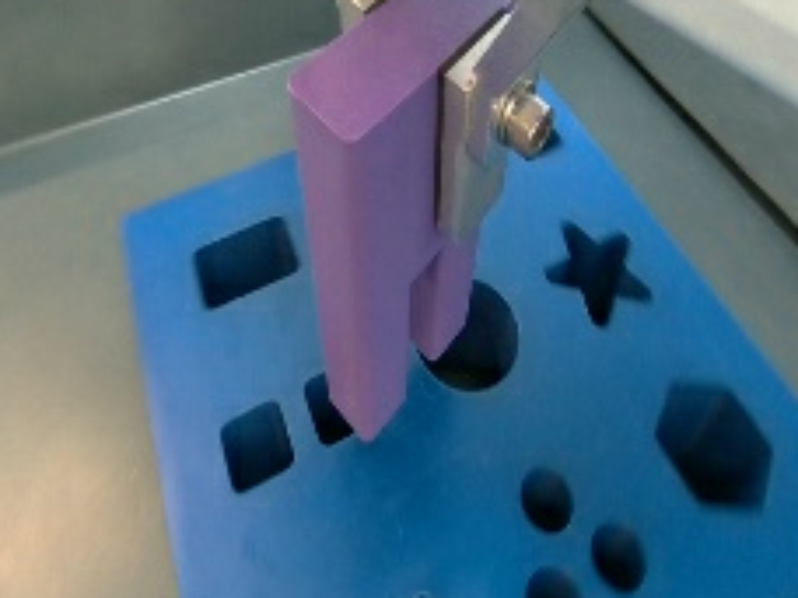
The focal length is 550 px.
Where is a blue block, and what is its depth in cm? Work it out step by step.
Position in the image: (603, 505)
Edge pixels: (162, 484), (783, 382)
Size in the image = √((783 - 162)² + (484 - 382)²) = 629 px
True size ≈ 23.9 cm
Depth = focal length × true size / size in the image = 550 × 23.9 / 629 = 20.9 cm
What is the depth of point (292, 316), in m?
0.227
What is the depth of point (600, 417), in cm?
20.7
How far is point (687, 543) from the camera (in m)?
0.185
